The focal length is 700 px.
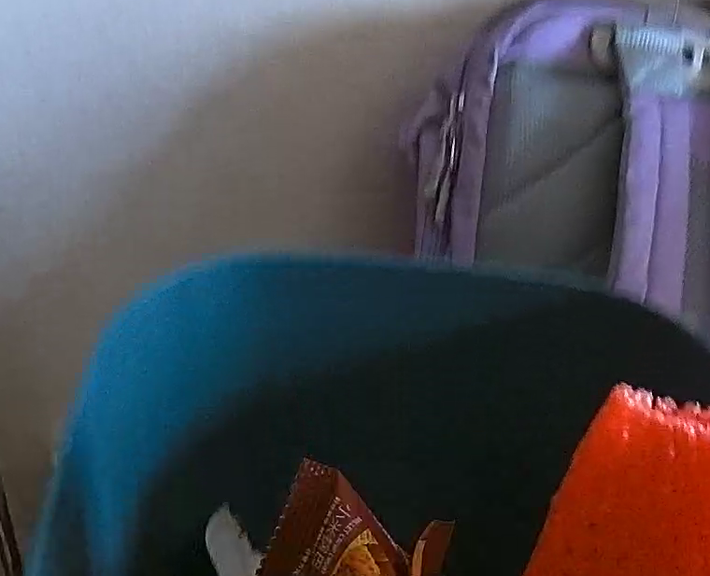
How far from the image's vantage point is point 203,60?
0.439m

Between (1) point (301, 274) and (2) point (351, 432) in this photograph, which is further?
(2) point (351, 432)

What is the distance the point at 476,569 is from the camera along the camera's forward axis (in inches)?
13.35

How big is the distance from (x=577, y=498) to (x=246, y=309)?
0.491 feet

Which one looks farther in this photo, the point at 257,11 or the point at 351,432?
the point at 257,11

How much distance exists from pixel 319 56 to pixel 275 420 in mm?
264

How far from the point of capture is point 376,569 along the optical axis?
0.131 metres

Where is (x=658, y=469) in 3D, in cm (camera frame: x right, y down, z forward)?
(6.5, 3.6, 13.5)

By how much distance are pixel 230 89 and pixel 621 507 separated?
1.277 feet

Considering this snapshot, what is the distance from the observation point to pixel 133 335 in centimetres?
21.6

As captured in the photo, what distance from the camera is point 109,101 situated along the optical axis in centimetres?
44.2

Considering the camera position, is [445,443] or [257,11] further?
[257,11]

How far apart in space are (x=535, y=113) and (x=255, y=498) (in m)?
0.268

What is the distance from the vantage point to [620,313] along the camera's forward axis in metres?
0.265

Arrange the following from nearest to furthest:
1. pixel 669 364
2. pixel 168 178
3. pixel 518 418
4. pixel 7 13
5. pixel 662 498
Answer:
1. pixel 662 498
2. pixel 669 364
3. pixel 518 418
4. pixel 7 13
5. pixel 168 178

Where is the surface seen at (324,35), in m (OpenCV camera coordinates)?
(-0.020, -0.168, 0.443)

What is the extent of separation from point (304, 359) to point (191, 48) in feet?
0.846

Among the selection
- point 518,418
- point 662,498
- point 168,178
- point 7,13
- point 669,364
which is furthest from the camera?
point 168,178

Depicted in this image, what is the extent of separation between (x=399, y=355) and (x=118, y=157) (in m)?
0.282

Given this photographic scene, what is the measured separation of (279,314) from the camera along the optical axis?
0.873 ft

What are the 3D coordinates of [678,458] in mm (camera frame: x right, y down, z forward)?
(69, 34, 134)

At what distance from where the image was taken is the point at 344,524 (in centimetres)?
13.6

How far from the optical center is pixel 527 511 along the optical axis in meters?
0.316
